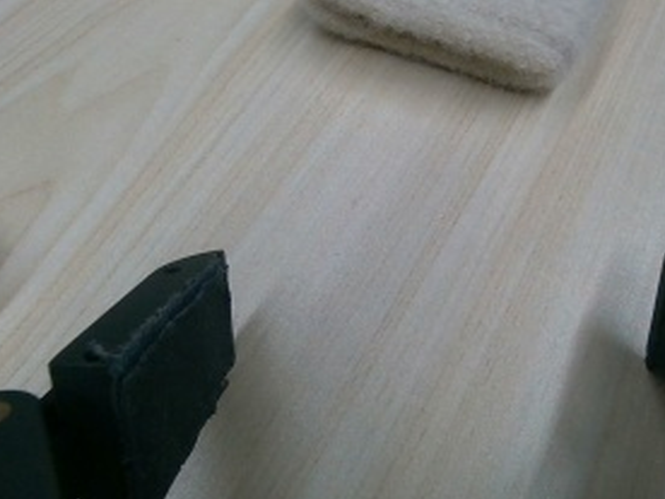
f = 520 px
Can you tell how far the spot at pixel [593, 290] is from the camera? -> Roughly 10.2 centimetres
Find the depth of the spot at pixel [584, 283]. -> Roughly 10.3 centimetres
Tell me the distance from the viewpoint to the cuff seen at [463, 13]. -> Roughly 12.8 centimetres
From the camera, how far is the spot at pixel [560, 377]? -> Roughly 9.5 centimetres
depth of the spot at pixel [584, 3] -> Roughly 12.9 centimetres
